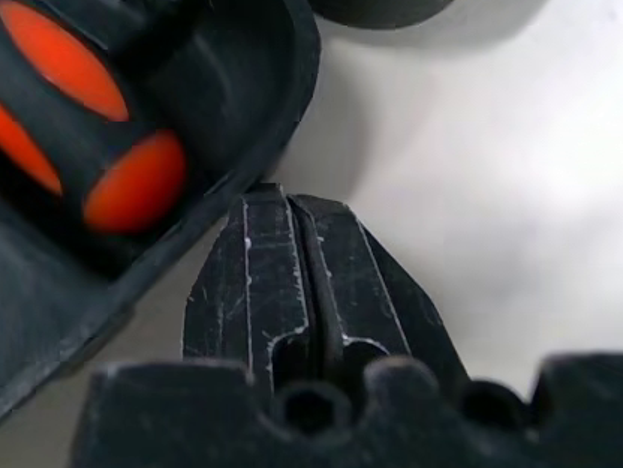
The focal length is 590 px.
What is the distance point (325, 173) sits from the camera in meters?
0.12

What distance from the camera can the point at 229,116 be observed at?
121 millimetres

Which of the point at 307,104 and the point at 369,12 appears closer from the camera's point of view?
the point at 307,104

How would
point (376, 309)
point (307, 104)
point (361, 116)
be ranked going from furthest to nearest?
point (361, 116), point (307, 104), point (376, 309)

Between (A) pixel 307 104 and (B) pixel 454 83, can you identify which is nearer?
(A) pixel 307 104

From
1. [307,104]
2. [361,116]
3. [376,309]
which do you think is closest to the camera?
[376,309]

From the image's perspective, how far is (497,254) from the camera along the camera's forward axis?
117mm

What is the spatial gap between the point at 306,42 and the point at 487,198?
47 mm

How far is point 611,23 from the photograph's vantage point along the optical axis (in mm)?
135

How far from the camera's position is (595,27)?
0.13 m

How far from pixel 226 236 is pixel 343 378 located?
3.2 centimetres

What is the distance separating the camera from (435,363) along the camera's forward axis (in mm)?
67

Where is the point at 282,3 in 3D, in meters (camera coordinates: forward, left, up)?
(0.107, 0.005, 0.042)

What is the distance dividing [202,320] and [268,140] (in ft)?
0.11

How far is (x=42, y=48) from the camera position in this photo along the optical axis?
0.10 m

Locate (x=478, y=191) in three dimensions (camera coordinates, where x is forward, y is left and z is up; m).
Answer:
(0.121, -0.033, 0.009)

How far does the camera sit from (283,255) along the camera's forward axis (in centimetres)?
8.2

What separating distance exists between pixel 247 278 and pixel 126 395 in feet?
0.08

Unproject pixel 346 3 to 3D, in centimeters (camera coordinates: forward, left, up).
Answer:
(12.4, -0.7, 4.9)

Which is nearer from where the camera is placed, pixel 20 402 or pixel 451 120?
pixel 20 402

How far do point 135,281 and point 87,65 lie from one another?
0.151ft

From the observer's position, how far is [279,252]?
8.3 cm

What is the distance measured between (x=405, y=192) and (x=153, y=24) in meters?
0.06
